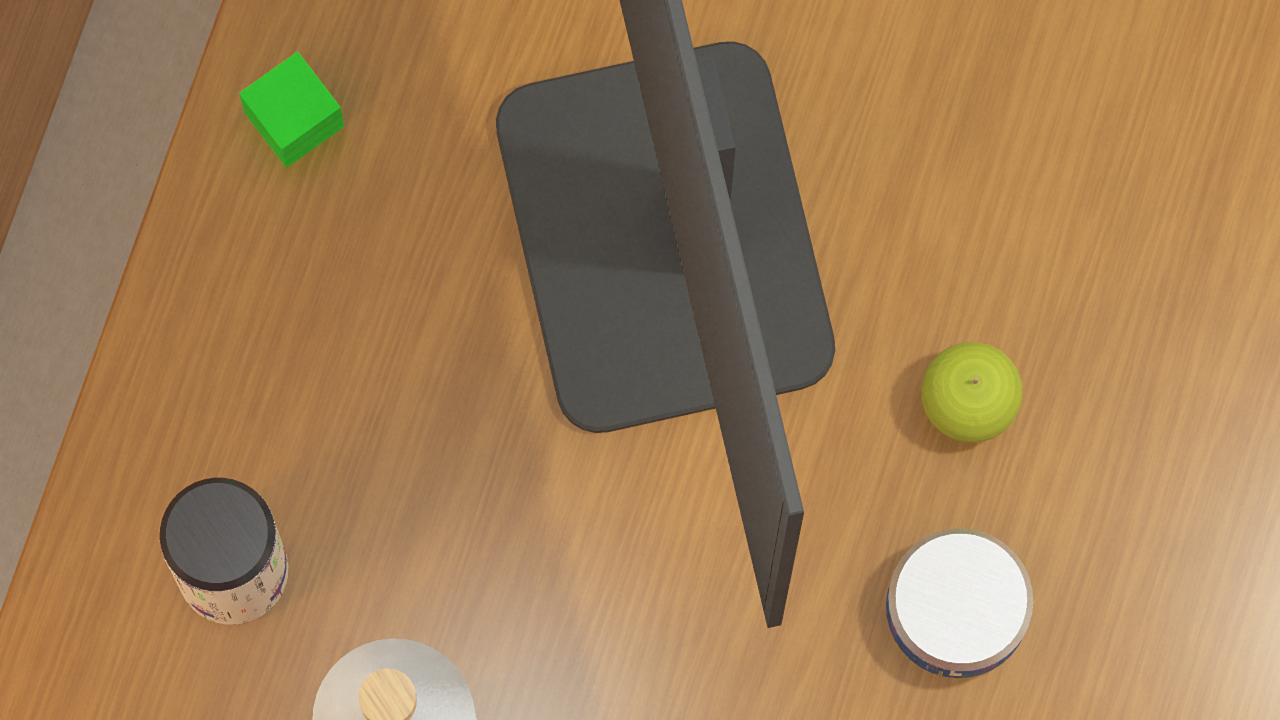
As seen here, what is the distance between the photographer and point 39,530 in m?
2.880

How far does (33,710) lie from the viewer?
9.371 ft

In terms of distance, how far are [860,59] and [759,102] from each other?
70mm

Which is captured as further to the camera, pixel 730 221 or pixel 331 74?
pixel 331 74

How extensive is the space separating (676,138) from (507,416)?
364 mm

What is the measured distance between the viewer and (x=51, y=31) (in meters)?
3.727

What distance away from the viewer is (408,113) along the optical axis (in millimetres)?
2938

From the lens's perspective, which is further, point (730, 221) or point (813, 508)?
point (813, 508)

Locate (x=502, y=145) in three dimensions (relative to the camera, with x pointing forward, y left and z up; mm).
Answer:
(2924, 83, 129)

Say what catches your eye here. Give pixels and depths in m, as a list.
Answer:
- can (224, 550): 2.754 m
- monitor (634, 265): 2.908 m

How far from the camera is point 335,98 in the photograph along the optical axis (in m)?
2.940

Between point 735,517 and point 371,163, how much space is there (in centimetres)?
30.9

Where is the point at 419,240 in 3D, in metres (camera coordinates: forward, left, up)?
(2.921, 0.133, 0.072)

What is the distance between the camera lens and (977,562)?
284.3 cm

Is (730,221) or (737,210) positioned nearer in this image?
(730,221)

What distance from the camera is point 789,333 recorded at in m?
2.899

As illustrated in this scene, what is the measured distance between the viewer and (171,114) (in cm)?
382.9

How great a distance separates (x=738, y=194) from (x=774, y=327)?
8.5cm
